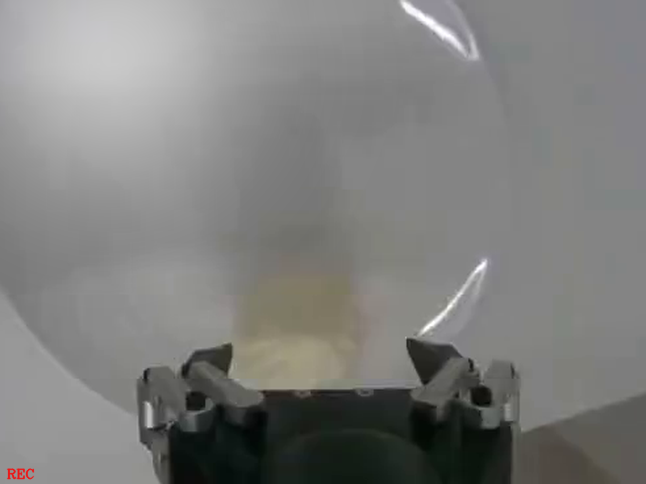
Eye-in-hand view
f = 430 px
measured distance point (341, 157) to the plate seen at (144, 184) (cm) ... 12
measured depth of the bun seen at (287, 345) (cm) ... 27
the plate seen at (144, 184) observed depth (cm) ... 24
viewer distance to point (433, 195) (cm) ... 30
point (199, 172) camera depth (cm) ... 25
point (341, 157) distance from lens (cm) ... 28
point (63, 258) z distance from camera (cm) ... 23
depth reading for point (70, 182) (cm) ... 23
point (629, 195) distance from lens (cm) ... 35
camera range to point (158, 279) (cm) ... 25
